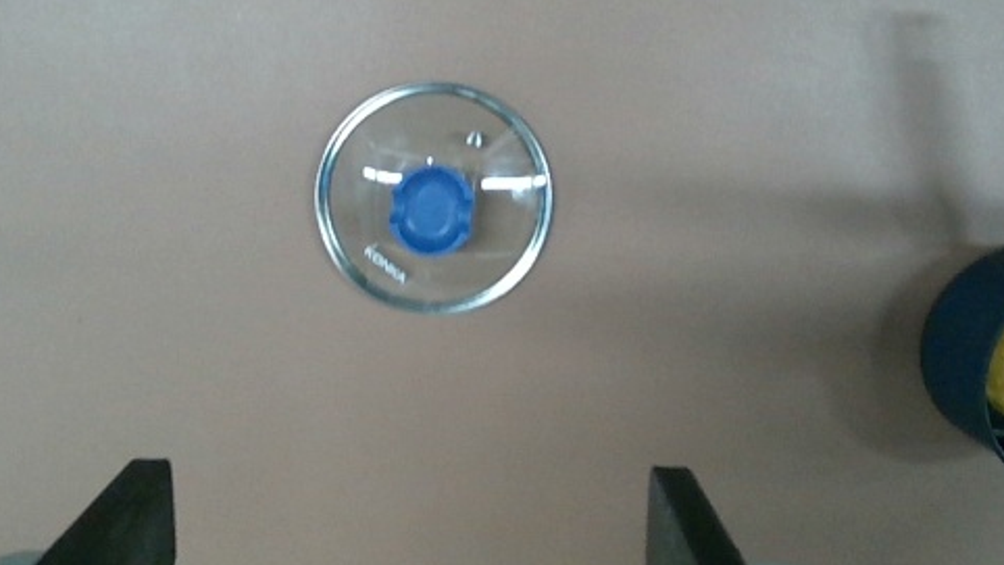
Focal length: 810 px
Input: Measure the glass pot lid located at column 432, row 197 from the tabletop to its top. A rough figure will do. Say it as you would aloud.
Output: Six centimetres.
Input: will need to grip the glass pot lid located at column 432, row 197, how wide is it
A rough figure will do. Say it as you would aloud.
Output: Seventeen centimetres.
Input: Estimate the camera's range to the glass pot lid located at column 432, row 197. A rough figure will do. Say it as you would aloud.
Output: Fifty-four centimetres.
